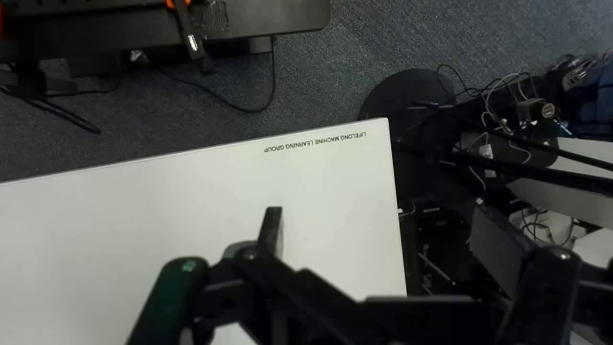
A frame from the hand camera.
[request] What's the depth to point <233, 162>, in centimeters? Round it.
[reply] 52 cm
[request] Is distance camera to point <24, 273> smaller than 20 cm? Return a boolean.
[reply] false
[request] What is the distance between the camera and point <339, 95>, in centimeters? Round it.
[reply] 133 cm
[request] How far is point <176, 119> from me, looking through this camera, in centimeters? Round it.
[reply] 125 cm
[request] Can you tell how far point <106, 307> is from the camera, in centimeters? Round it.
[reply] 52 cm
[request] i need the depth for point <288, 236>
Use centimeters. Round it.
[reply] 55 cm
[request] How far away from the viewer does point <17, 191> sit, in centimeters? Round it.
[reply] 47 cm
